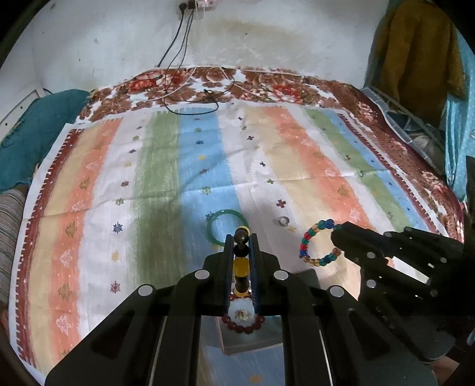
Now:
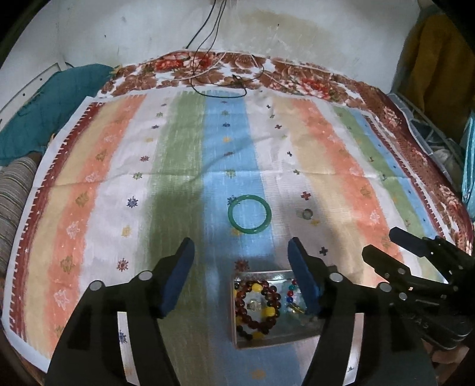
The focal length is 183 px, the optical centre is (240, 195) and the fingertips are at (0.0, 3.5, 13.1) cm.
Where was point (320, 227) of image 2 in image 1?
[298, 232]
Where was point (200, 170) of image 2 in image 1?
[177, 191]
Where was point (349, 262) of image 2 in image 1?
[331, 263]
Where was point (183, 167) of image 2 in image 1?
[162, 189]
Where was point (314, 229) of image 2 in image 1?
[291, 235]
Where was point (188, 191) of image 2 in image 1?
[168, 213]
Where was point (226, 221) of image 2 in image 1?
[206, 237]
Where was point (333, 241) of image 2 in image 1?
[312, 245]
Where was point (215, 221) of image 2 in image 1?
[196, 239]
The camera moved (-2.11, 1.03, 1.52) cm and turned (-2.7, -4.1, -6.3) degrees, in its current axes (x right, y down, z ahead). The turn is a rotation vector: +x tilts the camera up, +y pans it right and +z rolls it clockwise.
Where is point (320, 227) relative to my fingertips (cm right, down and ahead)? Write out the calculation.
Same point in image 1: (298, 232)
Lens distortion: too large to triangulate
Depth ≈ 31.0 cm
Right of the camera ≈ 14.7 cm
Down from the camera ≈ 5.8 cm
From the fingertips = (right, down, depth) − fingertips = (14.7, 5.8, 31.0) − (0.0, 3.5, 13.1) = (14.7, 2.3, 17.9) cm
If I closed now, would that point be between the fingertips? no
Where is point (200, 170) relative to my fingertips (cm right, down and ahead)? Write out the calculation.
Same point in image 1: (177, 191)
Lens distortion: small
Corrected for the turn = (177, 191) rotated by (2.7, 4.1, 6.3) degrees = (192, 176)
Disparity in x = 192 − 200 = -8 px, too small to triangulate
Depth ≈ 35.3 cm
Right of the camera ≈ -8.0 cm
Down from the camera ≈ -5.0 cm
From the fingertips = (right, down, depth) − fingertips = (-8.0, -5.0, 35.3) − (0.0, 3.5, 13.1) = (-8.0, -8.5, 22.2) cm
If I closed now, would that point be between the fingertips? no
